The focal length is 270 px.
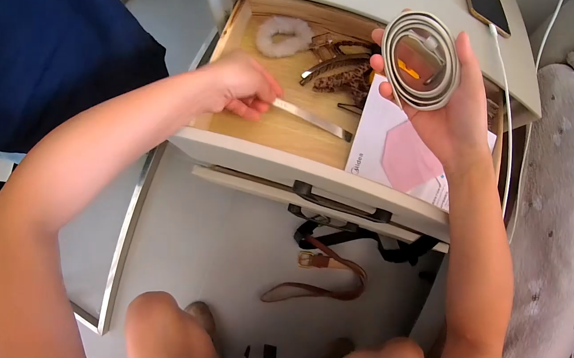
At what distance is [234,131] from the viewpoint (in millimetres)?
362

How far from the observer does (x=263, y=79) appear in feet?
0.975

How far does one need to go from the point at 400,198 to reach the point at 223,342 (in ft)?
1.962

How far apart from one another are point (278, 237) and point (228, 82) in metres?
0.478

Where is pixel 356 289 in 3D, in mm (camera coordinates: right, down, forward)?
(182, 275, 640)

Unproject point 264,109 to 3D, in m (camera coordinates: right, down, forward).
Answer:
(-0.027, -0.089, 0.338)

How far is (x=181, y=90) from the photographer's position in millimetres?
214

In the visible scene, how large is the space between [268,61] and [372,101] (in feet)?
0.509

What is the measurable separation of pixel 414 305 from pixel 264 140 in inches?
24.95

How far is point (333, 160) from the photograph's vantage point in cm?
36.1

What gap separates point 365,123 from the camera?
0.342m

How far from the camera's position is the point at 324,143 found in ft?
1.196

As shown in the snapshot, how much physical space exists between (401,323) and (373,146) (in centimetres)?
55.1

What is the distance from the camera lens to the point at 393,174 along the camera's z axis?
351mm

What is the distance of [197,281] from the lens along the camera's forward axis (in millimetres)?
642

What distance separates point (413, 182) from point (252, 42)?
299 mm

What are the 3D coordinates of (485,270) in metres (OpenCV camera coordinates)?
(0.199, 0.079, 0.205)

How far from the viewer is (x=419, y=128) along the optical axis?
249 mm
